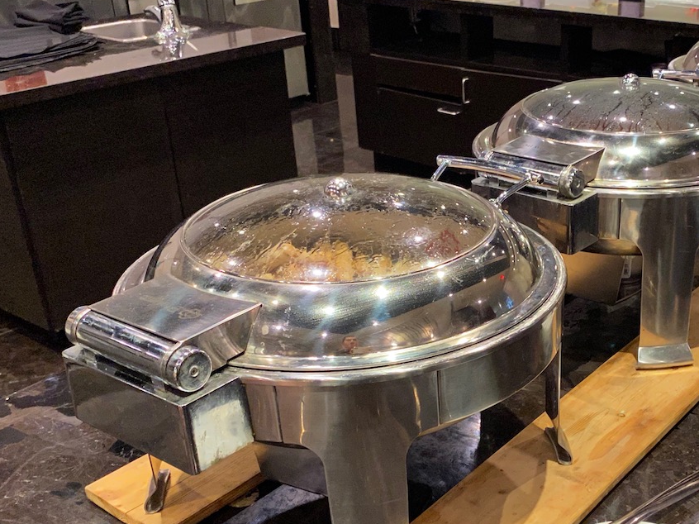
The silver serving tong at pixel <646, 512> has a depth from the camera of 128.9 cm.
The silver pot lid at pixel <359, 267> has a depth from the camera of 113.4 cm.
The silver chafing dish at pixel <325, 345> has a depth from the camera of 110.1 cm.
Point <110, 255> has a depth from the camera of 337.4 cm.
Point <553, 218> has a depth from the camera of 144.9 cm.
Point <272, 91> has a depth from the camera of 380.2 cm.
